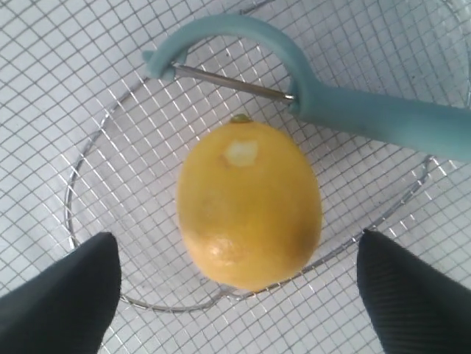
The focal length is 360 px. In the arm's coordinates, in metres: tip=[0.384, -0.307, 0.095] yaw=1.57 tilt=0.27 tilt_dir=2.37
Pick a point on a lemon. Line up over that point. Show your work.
Lemon: pixel (249, 210)
Where the gripper would land: (238, 256)
Error right in the image ≈ 0.003 m
Error up in the image ≈ 0.016 m
Image right, in the arm's axes = (cos(yaw), sin(yaw)) = (cos(1.57), sin(1.57)) = (0.001, 1.000)
Image up, in the arm's axes = (-sin(yaw), cos(yaw)) = (-1.000, 0.001)
Move = error right · image right + error up · image up = 0.003 · (0.001, 1.000) + 0.016 · (-1.000, 0.001) = (-0.016, 0.003) m
Target = tip + move = (0.384, -0.307) + (-0.016, 0.003) = (0.368, -0.304) m
Distance to move = √((-0.016)² + 0.003²) = 0.016 m
Already lined up (within 0.02 m)? 0.016 < 0.02, so yes
